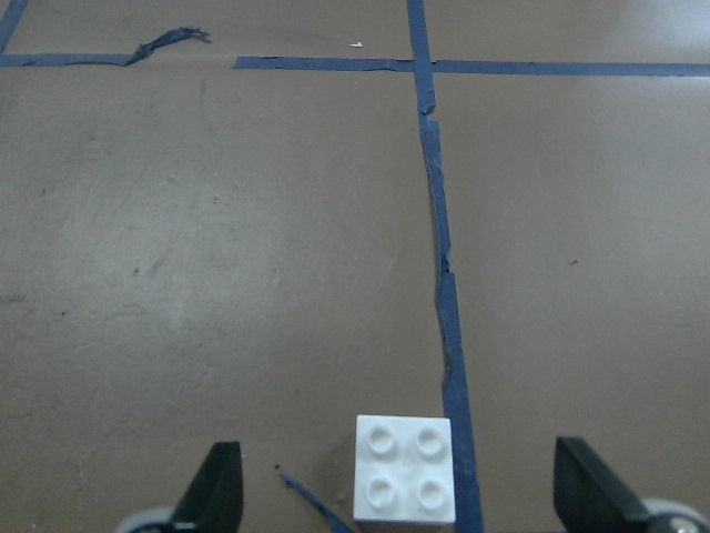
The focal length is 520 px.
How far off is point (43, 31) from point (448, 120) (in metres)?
0.24

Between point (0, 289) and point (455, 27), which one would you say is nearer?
point (0, 289)

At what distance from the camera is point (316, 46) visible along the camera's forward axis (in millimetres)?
296

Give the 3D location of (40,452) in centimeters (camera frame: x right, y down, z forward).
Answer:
(-11.5, 6.7, 18.6)

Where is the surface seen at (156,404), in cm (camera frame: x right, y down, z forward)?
(-7.6, 5.2, 19.5)

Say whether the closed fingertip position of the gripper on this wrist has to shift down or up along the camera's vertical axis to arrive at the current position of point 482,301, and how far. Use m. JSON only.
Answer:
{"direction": "up", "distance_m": 0.043}

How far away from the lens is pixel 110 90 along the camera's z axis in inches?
10.78

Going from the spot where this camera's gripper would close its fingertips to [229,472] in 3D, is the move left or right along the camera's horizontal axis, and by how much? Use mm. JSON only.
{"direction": "left", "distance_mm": 45}

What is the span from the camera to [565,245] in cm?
23.5

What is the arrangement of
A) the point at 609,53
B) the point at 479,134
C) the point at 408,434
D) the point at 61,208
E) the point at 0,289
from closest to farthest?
the point at 408,434 → the point at 0,289 → the point at 61,208 → the point at 479,134 → the point at 609,53

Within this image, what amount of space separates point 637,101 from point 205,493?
0.29m

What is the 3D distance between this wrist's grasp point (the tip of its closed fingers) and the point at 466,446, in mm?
43

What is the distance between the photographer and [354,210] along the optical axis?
24.1cm

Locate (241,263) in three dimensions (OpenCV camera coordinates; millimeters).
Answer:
(-51, -1, 226)

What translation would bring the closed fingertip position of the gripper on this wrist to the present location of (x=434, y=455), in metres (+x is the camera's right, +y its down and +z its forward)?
(0.013, 0.003, 0.007)

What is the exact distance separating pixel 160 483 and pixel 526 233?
18.2 cm

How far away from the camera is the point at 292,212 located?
0.786 feet

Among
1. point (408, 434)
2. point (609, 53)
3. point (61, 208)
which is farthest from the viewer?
point (609, 53)

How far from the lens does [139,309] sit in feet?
0.70

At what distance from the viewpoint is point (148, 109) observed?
268 mm

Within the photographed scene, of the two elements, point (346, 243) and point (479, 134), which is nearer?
point (346, 243)

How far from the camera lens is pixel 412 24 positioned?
1.006 feet

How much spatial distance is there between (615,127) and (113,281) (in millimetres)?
258

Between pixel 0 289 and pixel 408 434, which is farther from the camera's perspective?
pixel 0 289

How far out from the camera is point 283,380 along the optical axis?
0.661ft

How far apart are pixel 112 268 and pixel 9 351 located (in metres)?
0.05

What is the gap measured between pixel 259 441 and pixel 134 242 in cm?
10.5
